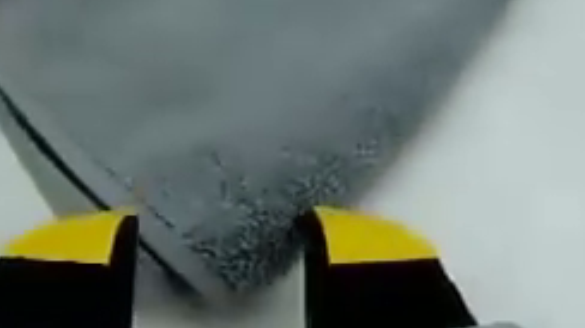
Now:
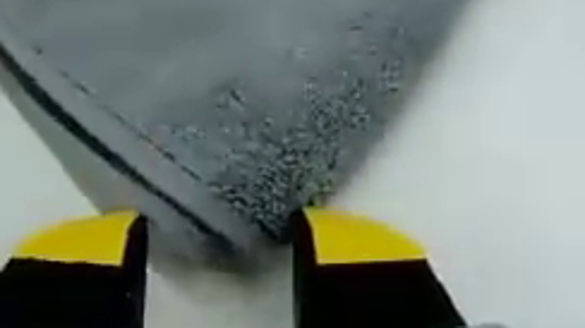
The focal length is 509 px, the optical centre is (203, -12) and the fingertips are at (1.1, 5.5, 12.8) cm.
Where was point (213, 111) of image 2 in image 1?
[194, 170]
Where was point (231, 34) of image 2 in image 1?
[219, 104]
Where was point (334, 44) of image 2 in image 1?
[316, 118]
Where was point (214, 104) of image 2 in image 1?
[196, 164]
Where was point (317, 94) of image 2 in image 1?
[292, 164]
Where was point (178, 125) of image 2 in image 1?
[160, 180]
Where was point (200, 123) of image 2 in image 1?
[180, 179]
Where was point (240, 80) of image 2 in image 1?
[223, 145]
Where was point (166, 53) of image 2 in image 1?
[156, 117]
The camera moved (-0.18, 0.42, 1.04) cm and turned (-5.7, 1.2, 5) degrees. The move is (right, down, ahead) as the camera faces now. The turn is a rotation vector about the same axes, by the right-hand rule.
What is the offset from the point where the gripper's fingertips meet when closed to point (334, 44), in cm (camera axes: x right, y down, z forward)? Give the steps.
Match in image 1: (316, 118)
Lens distortion: too large to triangulate
Depth by eye ≈ 14.4 cm
Right of the camera = (x - centre x) · depth / focal length = (334 - 203) · 14.4 / 509 = 3.7 cm
Down from the camera = (y - centre y) · depth / focal length = (44 - (-12)) · 14.4 / 509 = 1.6 cm
From the fingertips = (right, down, depth) - fingertips = (3.7, 1.6, 14.4) - (1.1, 5.5, 12.8) = (2.6, -3.9, 1.6) cm
Is that point where the fingertips would close? no
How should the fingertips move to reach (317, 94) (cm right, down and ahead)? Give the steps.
Match in image 1: (292, 164)
Lens distortion: too large to triangulate
Depth by eye ≈ 13.6 cm
Right of the camera = (x - centre x) · depth / focal length = (317 - 203) · 13.6 / 509 = 3.0 cm
Down from the camera = (y - centre y) · depth / focal length = (94 - (-12)) · 13.6 / 509 = 2.8 cm
From the fingertips = (right, down, depth) - fingertips = (3.0, 2.8, 13.6) - (1.1, 5.5, 12.8) = (1.9, -2.7, 0.8) cm
Is that point where the fingertips would close? no
